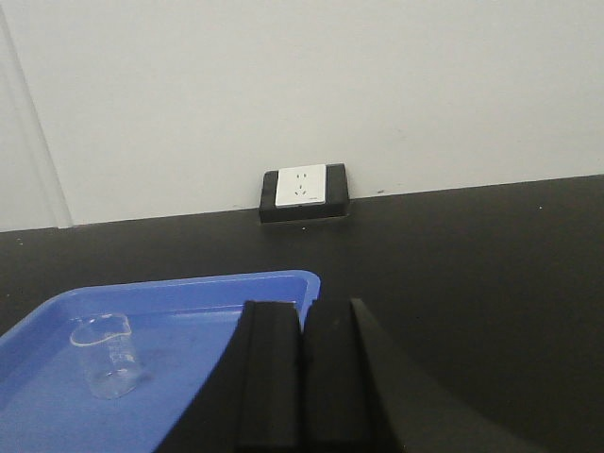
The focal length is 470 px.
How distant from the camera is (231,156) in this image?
85.4cm

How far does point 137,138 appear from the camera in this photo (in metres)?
0.87

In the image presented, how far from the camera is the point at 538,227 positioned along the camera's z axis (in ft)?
1.95

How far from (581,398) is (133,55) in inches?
31.88

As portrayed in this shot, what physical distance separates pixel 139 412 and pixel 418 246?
1.223 ft

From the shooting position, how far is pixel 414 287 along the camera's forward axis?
0.50 m

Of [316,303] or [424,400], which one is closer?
[424,400]

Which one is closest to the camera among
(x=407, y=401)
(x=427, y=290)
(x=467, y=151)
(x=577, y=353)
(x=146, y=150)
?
(x=407, y=401)

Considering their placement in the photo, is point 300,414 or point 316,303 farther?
point 316,303

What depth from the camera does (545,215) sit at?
0.62 m

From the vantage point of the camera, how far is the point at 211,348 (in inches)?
17.92

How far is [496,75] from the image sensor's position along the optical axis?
0.74 meters

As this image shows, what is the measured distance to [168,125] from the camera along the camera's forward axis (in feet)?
2.81

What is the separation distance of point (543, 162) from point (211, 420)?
81.1cm

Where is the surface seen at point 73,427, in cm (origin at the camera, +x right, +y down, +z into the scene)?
(-18.5, 17.6, 38.2)

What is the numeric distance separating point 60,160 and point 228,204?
34.2 centimetres

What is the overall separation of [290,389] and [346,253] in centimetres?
53.8

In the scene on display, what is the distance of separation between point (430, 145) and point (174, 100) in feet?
1.50

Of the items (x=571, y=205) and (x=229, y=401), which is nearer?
(x=229, y=401)

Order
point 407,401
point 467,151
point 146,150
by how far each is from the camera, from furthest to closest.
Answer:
point 146,150 → point 467,151 → point 407,401

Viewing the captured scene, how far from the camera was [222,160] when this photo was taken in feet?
2.82

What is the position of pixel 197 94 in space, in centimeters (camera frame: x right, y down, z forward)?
(-18.4, -20.6, 83.0)

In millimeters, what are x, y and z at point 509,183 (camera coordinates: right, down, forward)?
(343, -45, 781)
